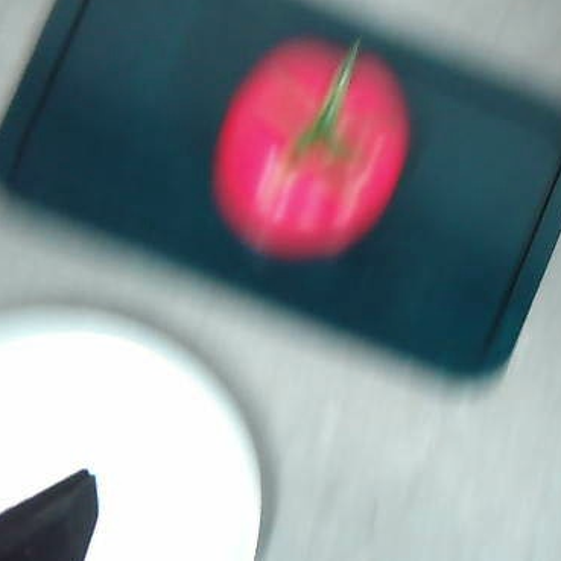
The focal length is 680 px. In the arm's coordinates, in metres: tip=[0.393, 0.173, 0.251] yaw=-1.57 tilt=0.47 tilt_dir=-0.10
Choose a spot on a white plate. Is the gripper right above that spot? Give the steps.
White plate: at (14, 402)
Spot straight below the gripper: (324, 428)
Offset right in the picture ~ -0.145 m
Offset up in the picture ~ 0.012 m
Picture right, in the arm's axes = (cos(yaw), sin(yaw)) = (cos(-1.57), sin(-1.57)) = (0.001, -1.000)
Picture up, in the arm's axes = (-sin(yaw), cos(yaw)) = (1.000, 0.001)
Move = offset right * picture right + offset up * picture up = -0.145 * (0.001, -1.000) + 0.012 * (1.000, 0.001) = (0.012, 0.145) m
Target = tip + move = (0.393, 0.173) + (0.012, 0.145) = (0.405, 0.318) m
Distance to move = sqrt(0.012**2 + 0.145**2) = 0.145 m
Lined up (within 0.02 m)? 0.145 >= 0.02, so no
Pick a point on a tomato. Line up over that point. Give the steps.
Tomato: at (312, 145)
Spot straight below the gripper: (324, 428)
Offset right in the picture ~ -0.009 m
Offset up in the picture ~ 0.117 m
Picture right, in the arm's axes = (cos(yaw), sin(yaw)) = (cos(-1.57), sin(-1.57)) = (0.001, -1.000)
Picture up, in the arm's axes = (-sin(yaw), cos(yaw)) = (1.000, 0.001)
Move = offset right * picture right + offset up * picture up = -0.009 * (0.001, -1.000) + 0.117 * (1.000, 0.001) = (0.117, 0.009) m
Target = tip + move = (0.393, 0.173) + (0.117, 0.009) = (0.510, 0.182) m
Distance to move = sqrt(0.117**2 + 0.009**2) = 0.117 m
Lined up already (within 0.02 m)? 0.117 >= 0.02, so no
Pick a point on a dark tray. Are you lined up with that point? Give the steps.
Dark tray: at (105, 140)
Spot straight below the gripper: (324, 428)
Offset right in the picture ~ -0.107 m
Offset up in the picture ~ 0.137 m
Picture right, in the arm's axes = (cos(yaw), sin(yaw)) = (cos(-1.57), sin(-1.57)) = (0.001, -1.000)
Picture up, in the arm's axes = (-sin(yaw), cos(yaw)) = (1.000, 0.001)
Move = offset right * picture right + offset up * picture up = -0.107 * (0.001, -1.000) + 0.137 * (1.000, 0.001) = (0.137, 0.107) m
Target = tip + move = (0.393, 0.173) + (0.137, 0.107) = (0.530, 0.280) m
Distance to move = sqrt(0.137**2 + 0.107**2) = 0.174 m
Lined up (within 0.02 m)? 0.174 >= 0.02, so no
